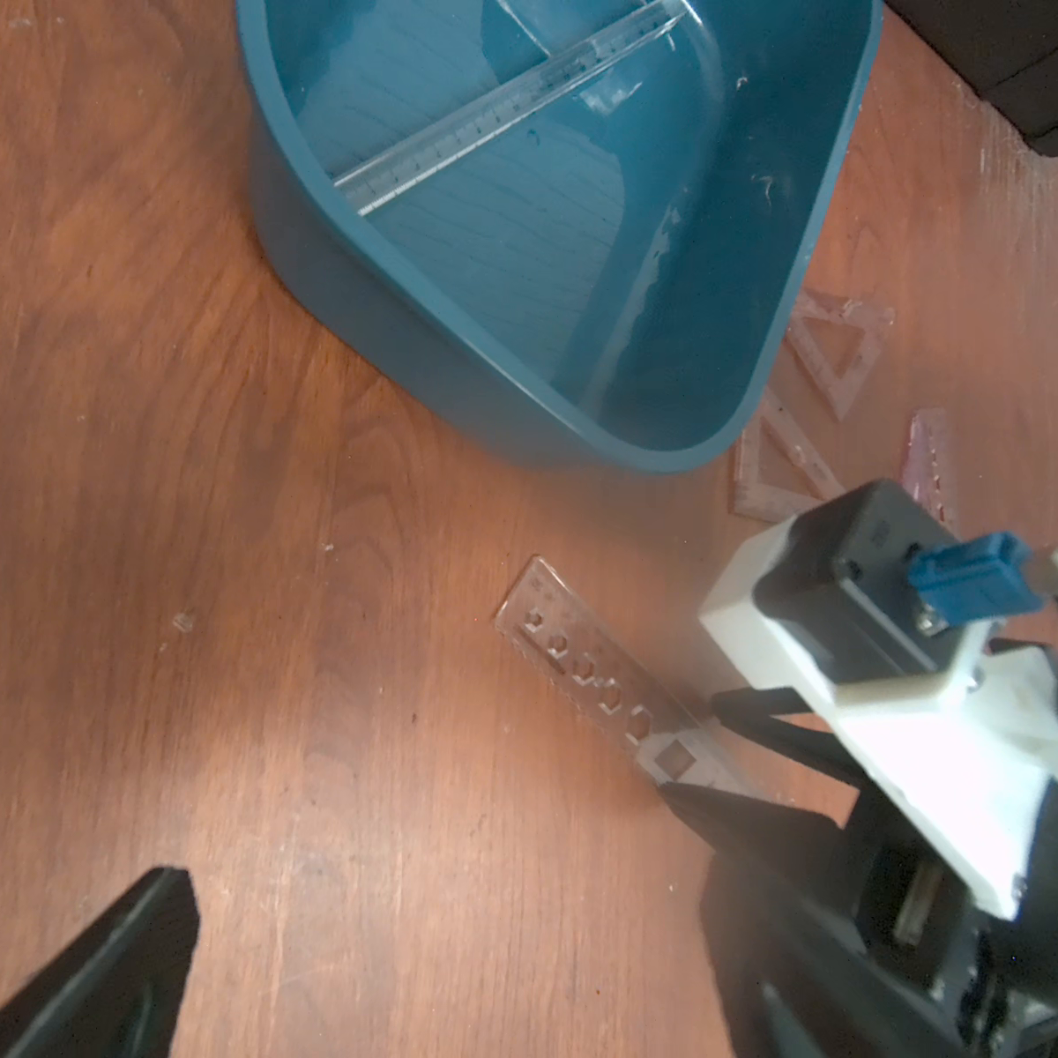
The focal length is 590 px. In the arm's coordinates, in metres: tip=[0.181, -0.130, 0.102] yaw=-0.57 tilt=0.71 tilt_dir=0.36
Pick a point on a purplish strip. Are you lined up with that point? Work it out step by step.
Purplish strip: pixel (932, 447)
Spot straight below the gripper: (311, 741)
Error right in the image ≈ 0.355 m
Error up in the image ≈ 0.119 m
Image right, in the arm's axes = (cos(yaw), sin(yaw)) = (cos(-0.57), sin(-0.57)) = (0.842, -0.540)
Image up, in the arm's axes = (-sin(yaw), cos(yaw)) = (0.540, 0.842)
Move = error right · image right + error up · image up = 0.355 · (0.842, -0.540) + 0.119 · (0.540, 0.842) = (0.363, -0.092) m
Goal = tip + move = (0.181, -0.130) + (0.363, -0.092) = (0.544, -0.222) m
Distance to move = √(0.363² + (-0.092)²) = 0.374 m
Lined up (within 0.02 m)? 0.374 ≥ 0.02, so no
